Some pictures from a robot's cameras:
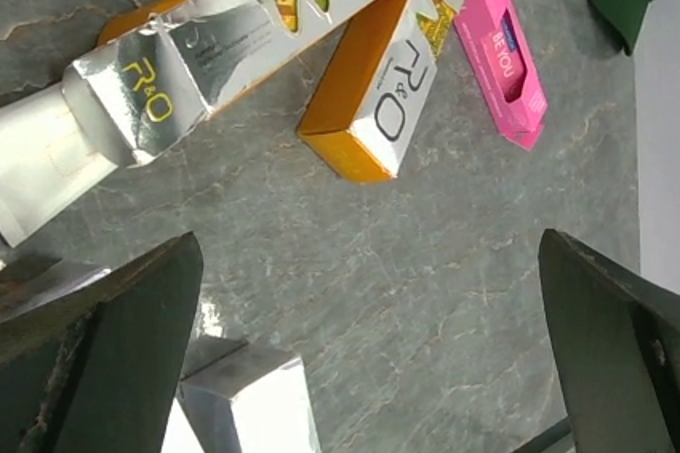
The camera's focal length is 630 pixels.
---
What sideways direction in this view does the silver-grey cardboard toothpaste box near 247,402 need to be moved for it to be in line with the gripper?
Right
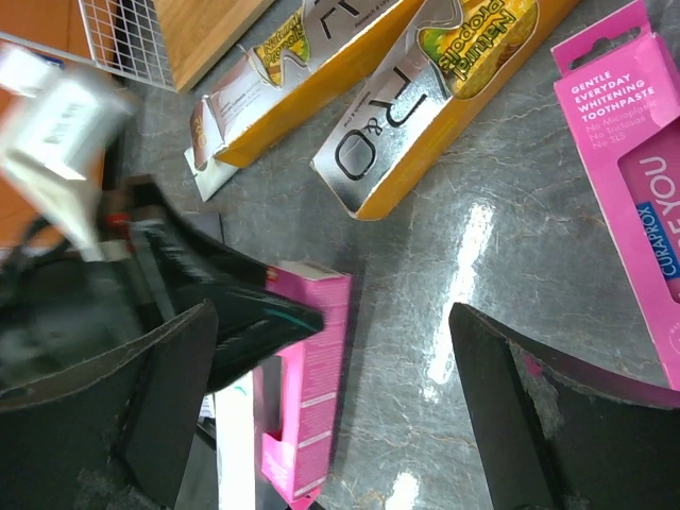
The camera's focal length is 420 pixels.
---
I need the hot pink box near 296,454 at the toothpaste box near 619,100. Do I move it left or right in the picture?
Right
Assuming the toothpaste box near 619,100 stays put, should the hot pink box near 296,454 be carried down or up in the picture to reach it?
Up
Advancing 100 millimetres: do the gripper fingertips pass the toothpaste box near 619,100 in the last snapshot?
Yes
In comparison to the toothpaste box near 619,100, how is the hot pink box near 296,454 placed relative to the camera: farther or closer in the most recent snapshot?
Farther
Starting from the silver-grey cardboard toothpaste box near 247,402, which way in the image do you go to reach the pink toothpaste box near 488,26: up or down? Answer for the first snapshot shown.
Up
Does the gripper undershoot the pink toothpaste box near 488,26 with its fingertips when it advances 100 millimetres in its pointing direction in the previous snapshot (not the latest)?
Yes
